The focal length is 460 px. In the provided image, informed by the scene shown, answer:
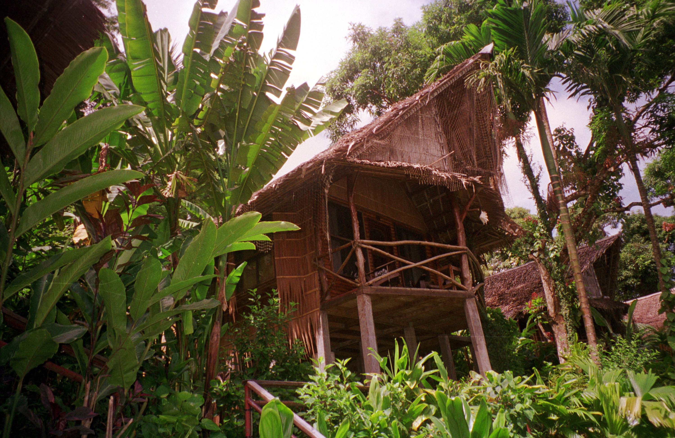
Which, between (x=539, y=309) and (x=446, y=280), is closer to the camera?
(x=446, y=280)

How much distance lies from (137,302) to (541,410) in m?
4.16

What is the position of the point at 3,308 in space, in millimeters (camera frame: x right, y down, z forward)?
(-1721, 459, 2387)

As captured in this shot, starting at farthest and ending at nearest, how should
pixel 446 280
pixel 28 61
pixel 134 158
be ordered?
1. pixel 446 280
2. pixel 134 158
3. pixel 28 61

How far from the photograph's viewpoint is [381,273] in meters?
8.37

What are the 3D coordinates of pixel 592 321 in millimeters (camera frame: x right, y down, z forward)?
(5381, 2158, 9781)

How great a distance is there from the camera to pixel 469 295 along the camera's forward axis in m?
7.71

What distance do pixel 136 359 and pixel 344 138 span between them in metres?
5.51

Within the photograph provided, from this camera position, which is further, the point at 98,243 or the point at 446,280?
the point at 446,280

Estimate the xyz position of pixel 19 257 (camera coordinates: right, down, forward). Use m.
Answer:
(-2.14, 0.26, 3.12)

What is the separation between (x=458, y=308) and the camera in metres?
8.59

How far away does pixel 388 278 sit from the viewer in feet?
23.5

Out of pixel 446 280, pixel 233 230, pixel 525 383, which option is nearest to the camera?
pixel 233 230

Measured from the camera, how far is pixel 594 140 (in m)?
12.6

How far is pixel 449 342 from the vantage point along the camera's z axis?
10.6 m

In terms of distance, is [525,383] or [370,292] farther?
[370,292]

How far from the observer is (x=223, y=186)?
14.2 ft

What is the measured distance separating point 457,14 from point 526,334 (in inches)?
471

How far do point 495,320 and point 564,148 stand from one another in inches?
222

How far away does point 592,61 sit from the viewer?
10.3 meters

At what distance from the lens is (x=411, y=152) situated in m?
8.51

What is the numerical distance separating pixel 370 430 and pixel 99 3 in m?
3.94

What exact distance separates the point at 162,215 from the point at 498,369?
7886mm
